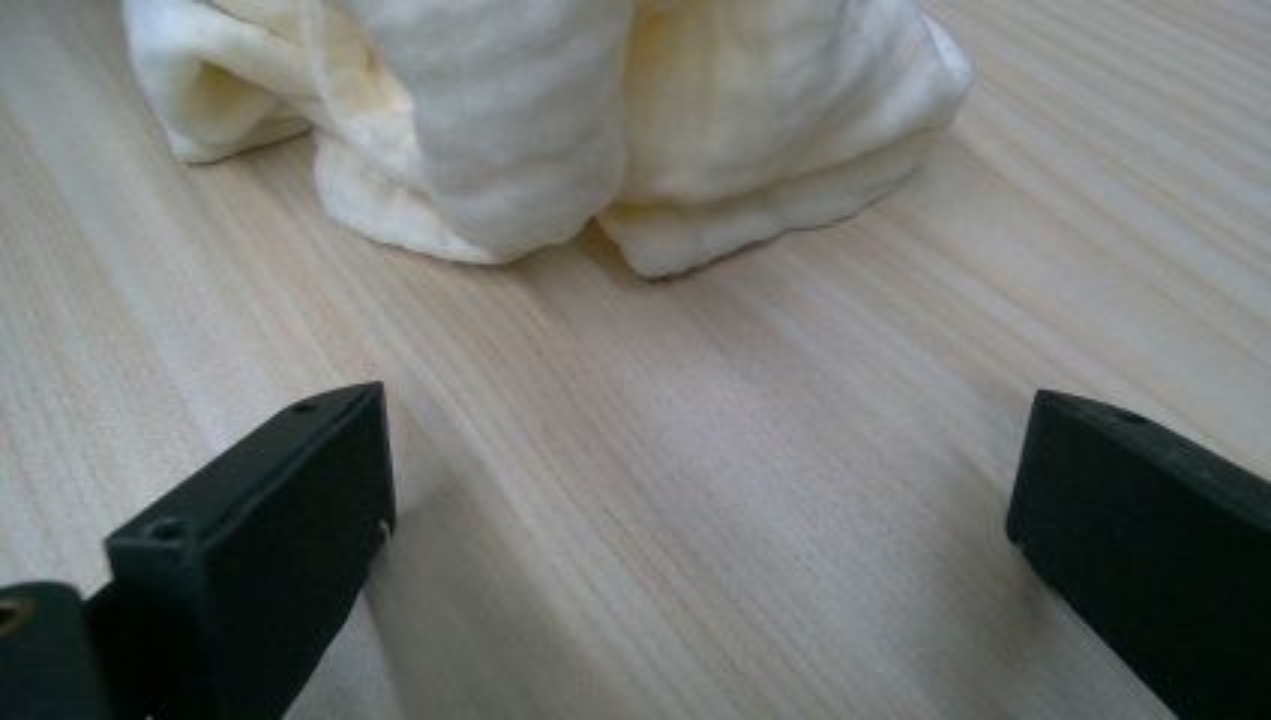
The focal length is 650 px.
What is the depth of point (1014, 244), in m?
0.12
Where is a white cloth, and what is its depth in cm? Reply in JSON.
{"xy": [708, 124], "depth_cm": 9.9}
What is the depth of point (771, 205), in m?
0.12
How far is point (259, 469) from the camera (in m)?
0.06
